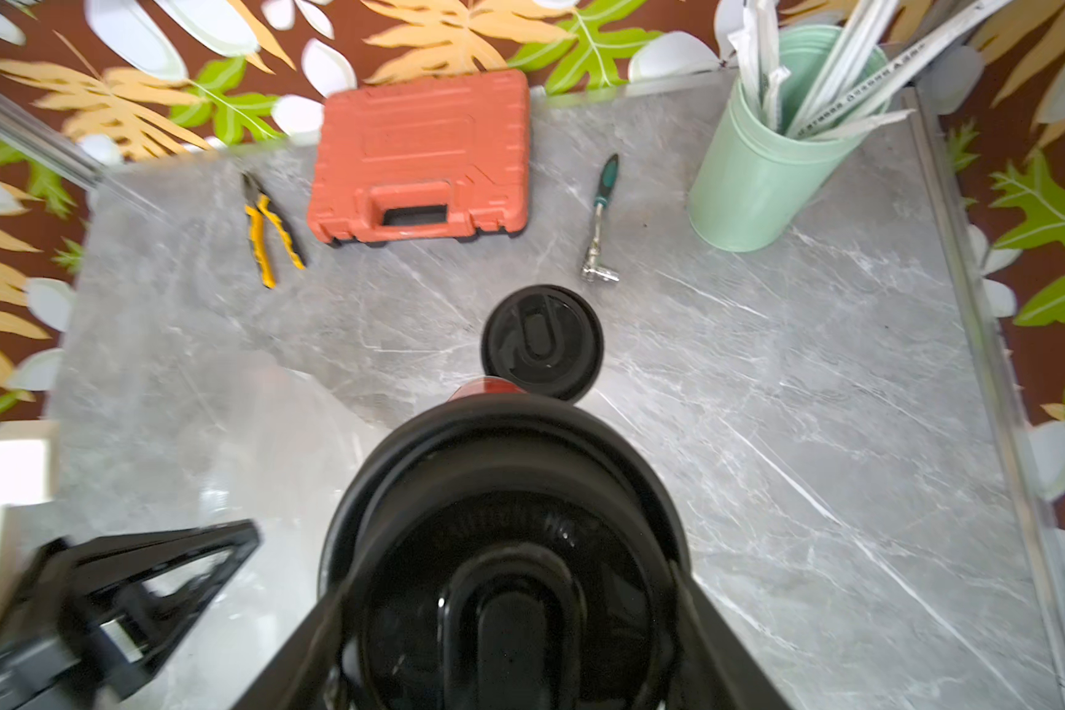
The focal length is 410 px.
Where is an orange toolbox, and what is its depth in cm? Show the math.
Position in the image: (420, 159)
Opposite edges: (315, 163), (529, 151)
Apparent size = √((529 − 315)² + (163 − 151)²) = 214 px
Physical size ≈ 26.6 cm
Distance from the camera = focal length × physical size ÷ apparent size = 410 × 26.6 ÷ 214 = 51.0 cm
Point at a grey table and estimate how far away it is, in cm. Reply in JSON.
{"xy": [796, 415], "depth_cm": 41.3}
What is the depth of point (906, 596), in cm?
36.7
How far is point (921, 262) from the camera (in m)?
0.423
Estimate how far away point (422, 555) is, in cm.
8.3
